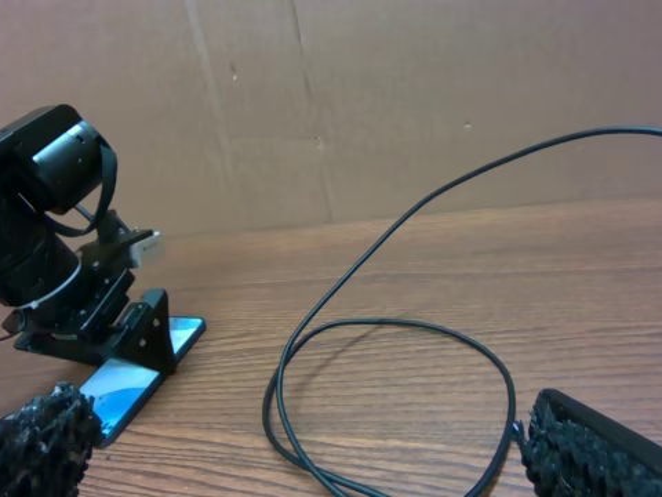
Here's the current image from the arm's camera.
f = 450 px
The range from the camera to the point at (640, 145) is 53 cm.
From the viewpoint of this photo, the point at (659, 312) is 36 cm away.
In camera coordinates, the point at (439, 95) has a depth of 55 cm.
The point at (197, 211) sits 70 cm from the camera.
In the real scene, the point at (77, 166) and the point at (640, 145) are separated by 59 cm, point to point.
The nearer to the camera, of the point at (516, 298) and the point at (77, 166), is the point at (77, 166).
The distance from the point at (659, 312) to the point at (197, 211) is 59 cm.
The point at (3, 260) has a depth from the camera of 30 cm.
